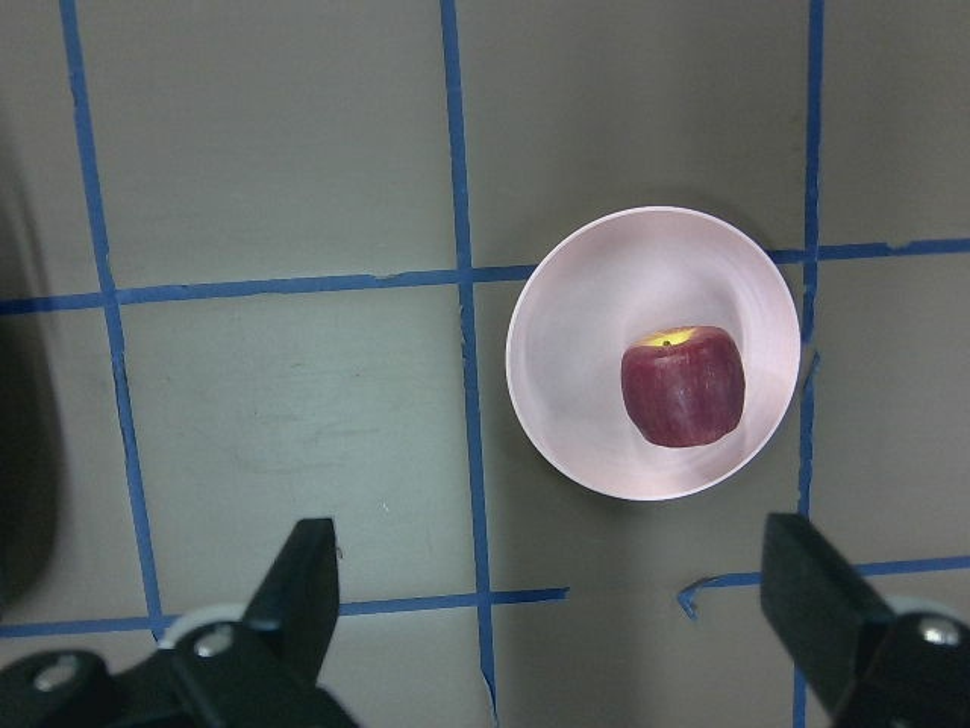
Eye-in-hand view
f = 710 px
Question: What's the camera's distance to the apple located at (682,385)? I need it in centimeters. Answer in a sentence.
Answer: The distance between the lens and the apple located at (682,385) is 41.9 centimeters.

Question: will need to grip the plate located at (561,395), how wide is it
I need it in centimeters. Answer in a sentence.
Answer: The real-world width of the plate located at (561,395) is close to 19.4 centimeters.

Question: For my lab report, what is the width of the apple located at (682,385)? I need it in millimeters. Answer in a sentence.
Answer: The breadth of the apple located at (682,385) is about 73 millimeters.

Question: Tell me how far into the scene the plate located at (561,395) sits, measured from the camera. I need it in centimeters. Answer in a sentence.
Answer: The estimated depth of the plate located at (561,395) from the camera is 49.0 centimeters.

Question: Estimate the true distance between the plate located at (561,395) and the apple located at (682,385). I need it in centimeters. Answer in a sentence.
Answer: The direct distance between the plate located at (561,395) and the apple located at (682,385) works out to 9.7 centimeters.

